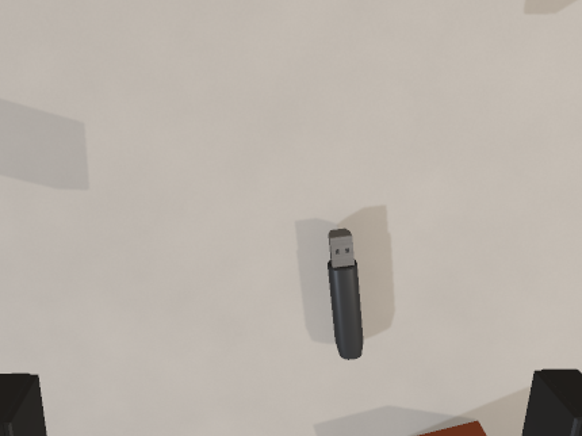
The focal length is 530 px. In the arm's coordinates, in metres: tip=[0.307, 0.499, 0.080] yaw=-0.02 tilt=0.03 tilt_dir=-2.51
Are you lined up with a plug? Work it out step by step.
Plug: pixel (345, 294)
Where the gripper would land: (269, 242)
Error right in the image ≈ 0.028 m
Error up in the image ≈ -0.015 m
Image right, in the arm's axes = (cos(yaw), sin(yaw)) = (cos(-0.02), sin(-0.02)) = (1.000, -0.020)
Image up, in the arm's axes = (-sin(yaw), cos(yaw)) = (0.020, 1.000)
Move = error right * image right + error up * image up = 0.028 * (1.000, -0.020) + (-0.015) * (0.020, 1.000) = (0.028, -0.016) m
New position = tip + move = (0.307, 0.499) + (0.028, -0.016) = (0.335, 0.483) m
Length of the move = sqrt(0.028^2 + (-0.016)^2) = 0.032 m
Lined up (within 0.02 m)? 0.032 >= 0.02, so no
